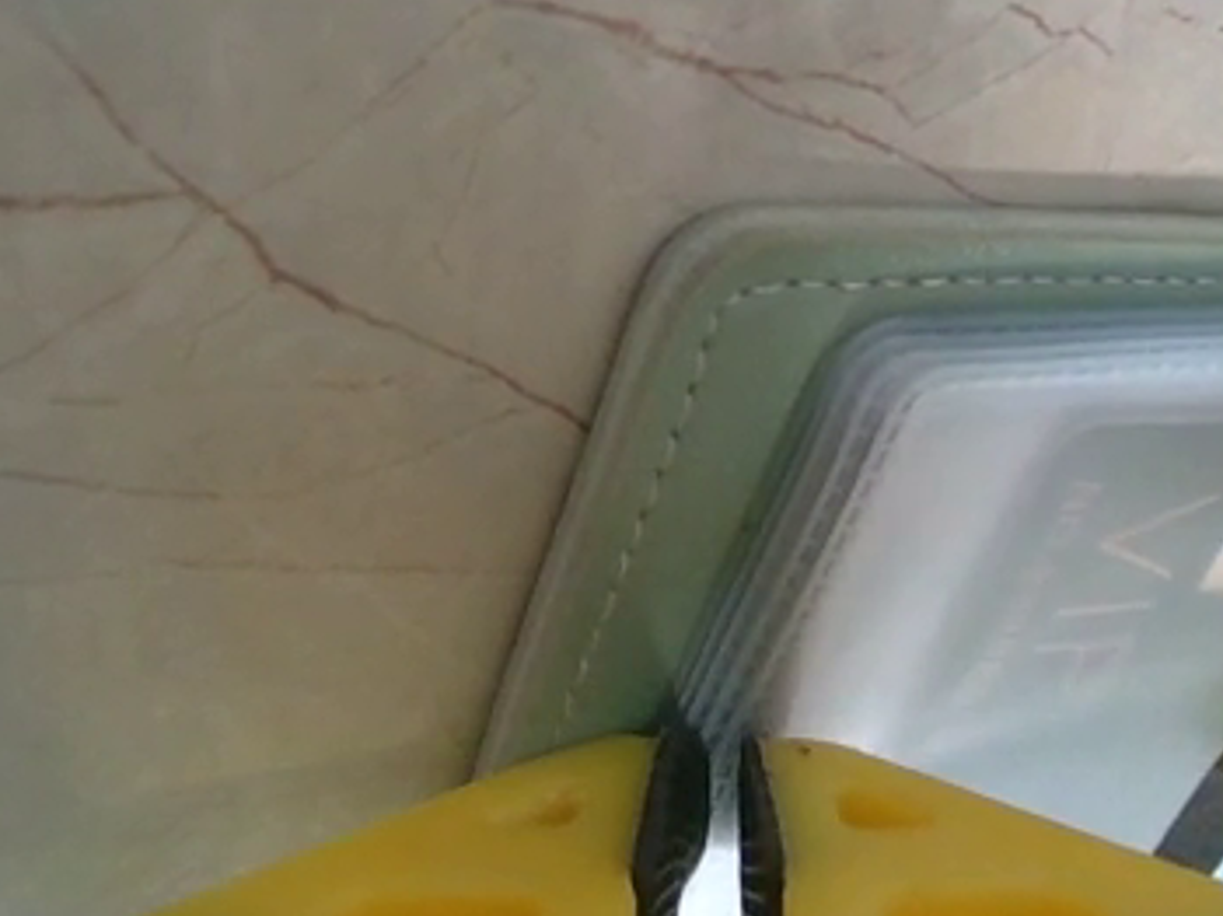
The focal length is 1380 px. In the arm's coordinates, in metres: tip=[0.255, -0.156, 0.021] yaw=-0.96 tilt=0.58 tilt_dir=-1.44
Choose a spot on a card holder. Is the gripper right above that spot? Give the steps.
Card holder: at (644, 428)
Where the gripper would land: (708, 807)
Offset right in the picture ≈ -0.001 m
Offset up in the picture ≈ 0.034 m
Picture right, in the arm's axes = (cos(yaw), sin(yaw)) = (cos(-0.96), sin(-0.96)) = (0.574, -0.819)
Picture up, in the arm's axes = (-sin(yaw), cos(yaw)) = (0.819, 0.574)
Move = offset right × picture right + offset up × picture up = -0.001 × (0.574, -0.819) + 0.034 × (0.819, 0.574) = (0.027, 0.020) m
Goal = tip + move = (0.255, -0.156) + (0.027, 0.020) = (0.282, -0.136) m
Distance to move = √(0.027² + 0.020²) = 0.034 m
Lined up (within 0.02 m)? 0.034 ≥ 0.02, so no
